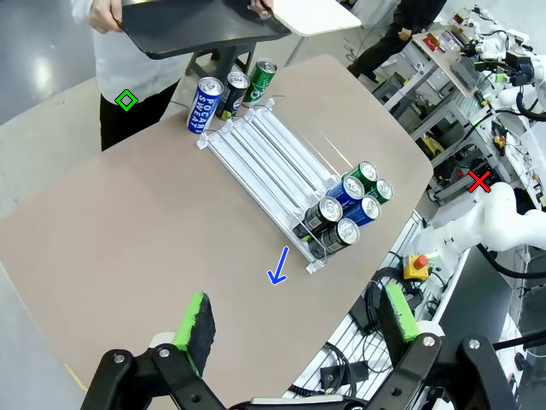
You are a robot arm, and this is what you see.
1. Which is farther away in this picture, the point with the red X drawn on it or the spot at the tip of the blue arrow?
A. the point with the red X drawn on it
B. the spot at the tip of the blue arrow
A
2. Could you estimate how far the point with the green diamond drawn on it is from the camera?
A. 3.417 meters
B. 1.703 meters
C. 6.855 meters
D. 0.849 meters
D
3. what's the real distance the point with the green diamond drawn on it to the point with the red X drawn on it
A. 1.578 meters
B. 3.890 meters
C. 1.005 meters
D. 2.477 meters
D
